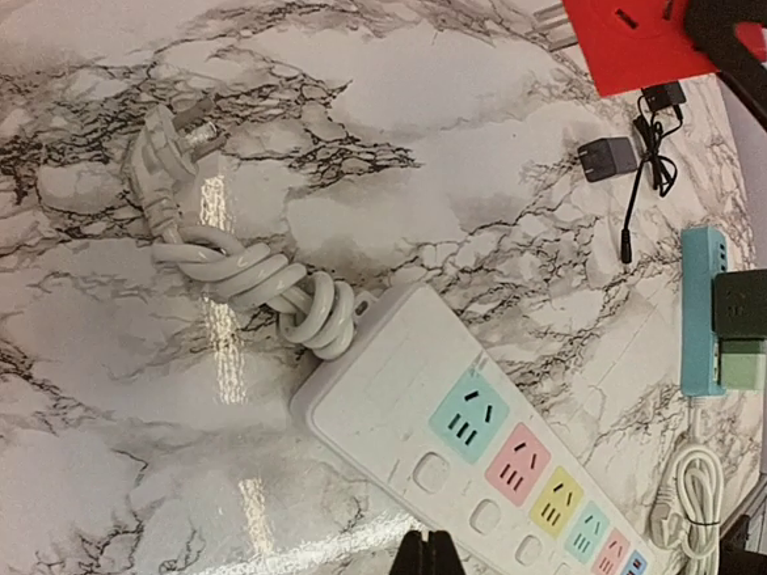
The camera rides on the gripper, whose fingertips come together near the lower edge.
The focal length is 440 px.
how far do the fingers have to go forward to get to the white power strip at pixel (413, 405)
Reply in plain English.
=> The remaining forward travel before the fingers are even with the white power strip at pixel (413, 405) is 3.4 inches.
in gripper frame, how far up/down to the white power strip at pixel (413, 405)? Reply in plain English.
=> The gripper's vertical error to the white power strip at pixel (413, 405), expressed in its own frame, is 0.8 inches down.
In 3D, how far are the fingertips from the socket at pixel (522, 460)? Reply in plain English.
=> Straight-line range from the fingertips to the socket at pixel (522, 460): 5.0 inches.
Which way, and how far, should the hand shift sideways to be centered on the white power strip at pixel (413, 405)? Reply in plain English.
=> Taken left-right from the claw, the white power strip at pixel (413, 405) is located 0.2 inches left.
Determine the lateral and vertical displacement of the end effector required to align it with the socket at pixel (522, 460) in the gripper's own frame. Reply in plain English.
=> In gripper coordinates, pointing the fingers straight at the socket at pixel (522, 460) calls for a shift of 1.9 inches right and 2.5 inches down.
